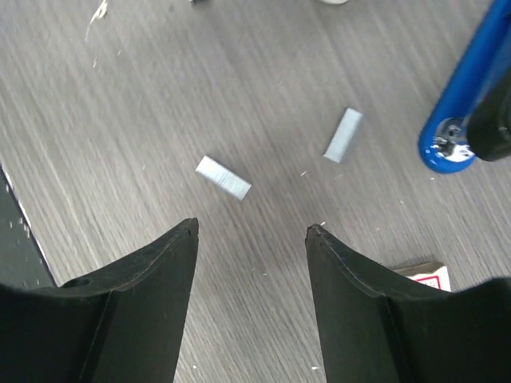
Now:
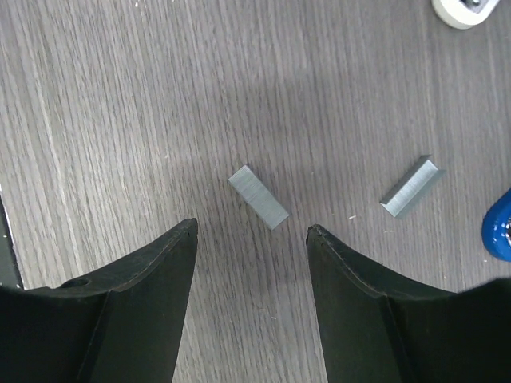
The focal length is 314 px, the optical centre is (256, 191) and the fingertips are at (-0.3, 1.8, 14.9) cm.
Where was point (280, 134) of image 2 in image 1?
[225, 125]
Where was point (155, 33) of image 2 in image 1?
[112, 80]
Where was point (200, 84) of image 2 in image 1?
[154, 106]
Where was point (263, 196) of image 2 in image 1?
[226, 176]
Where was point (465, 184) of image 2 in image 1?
[391, 120]
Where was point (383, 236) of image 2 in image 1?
[335, 181]
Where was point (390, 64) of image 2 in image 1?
[295, 46]
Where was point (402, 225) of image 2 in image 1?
[348, 168]
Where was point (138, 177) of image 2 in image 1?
[127, 189]
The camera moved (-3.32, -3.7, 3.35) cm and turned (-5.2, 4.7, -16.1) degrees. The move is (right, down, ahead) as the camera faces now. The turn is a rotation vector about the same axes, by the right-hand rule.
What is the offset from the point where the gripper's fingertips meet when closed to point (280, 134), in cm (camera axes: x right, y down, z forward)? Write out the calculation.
Match in image 1: (225, 125)
Lens distortion: small
With the camera's turn undone = (225, 125) rotated by (5.2, -4.7, 16.1) degrees = (222, 84)
Parallax in x = 222 - 280 = -58 px
Pixels from centre = 222 - 256 = -34 px
Depth = (focal length * move right - pixels from centre * move ahead) / parallax = (314 * (-3.32) - (-34) * 3.35) / (-58) = (-1042.48 - (-113.9)) / (-58) = -928.58 / (-58) = 16.0 cm
Right of the camera = (x - centre x) * depth / focal length = (280 - 256) * 16.0 / 314 = 1.2 cm
Down from the camera = (y - centre y) * depth / focal length = (134 - 191) * 16.0 / 314 = -2.9 cm
From the fingertips = (right, down, depth) - fingertips = (1.2, -2.9, 16.0) - (-0.3, 1.8, 14.9) = (1.5, -4.7, 1.1) cm
Between the fingers? no
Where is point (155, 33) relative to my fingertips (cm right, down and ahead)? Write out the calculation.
Match in image 1: (112, 80)
Lens distortion: small
With the camera's turn undone = (112, 80) rotated by (5.2, -4.7, 16.1) degrees = (117, -1)
Parallax in x = 117 - 155 = -38 px
Pixels from centre = 117 - 256 = -139 px
Depth = (focal length * move right - pixels from centre * move ahead) / parallax = (314 * (-3.32) - (-139) * 3.35) / (-38) = (-1042.48 - (-465.65)) / (-38) = -576.83 / (-38) = 15.2 cm
Right of the camera = (x - centre x) * depth / focal length = (155 - 256) * 15.2 / 314 = -4.9 cm
Down from the camera = (y - centre y) * depth / focal length = (33 - 191) * 15.2 / 314 = -7.6 cm
From the fingertips = (right, down, depth) - fingertips = (-4.9, -7.6, 15.2) - (-0.3, 1.8, 14.9) = (-4.6, -9.4, 0.3) cm
Between the fingers? no
